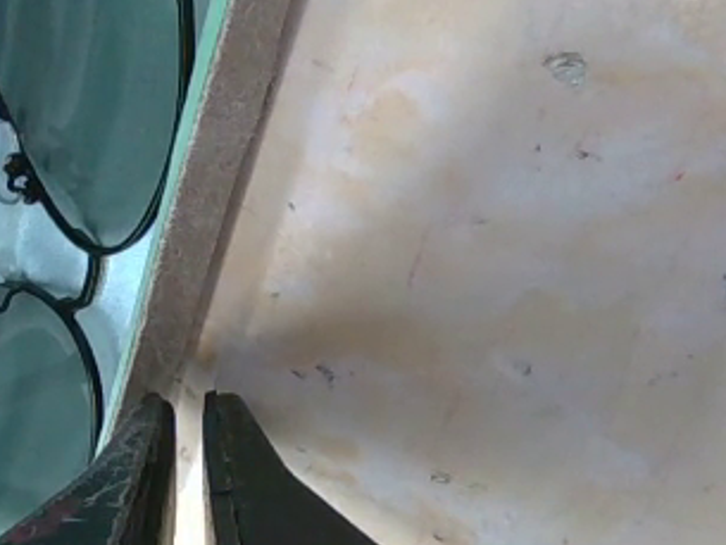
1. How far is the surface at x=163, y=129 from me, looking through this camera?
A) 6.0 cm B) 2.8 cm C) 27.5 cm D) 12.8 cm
D
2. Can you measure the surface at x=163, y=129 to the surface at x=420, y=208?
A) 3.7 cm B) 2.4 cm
A
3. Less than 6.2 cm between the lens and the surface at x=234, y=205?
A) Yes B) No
B
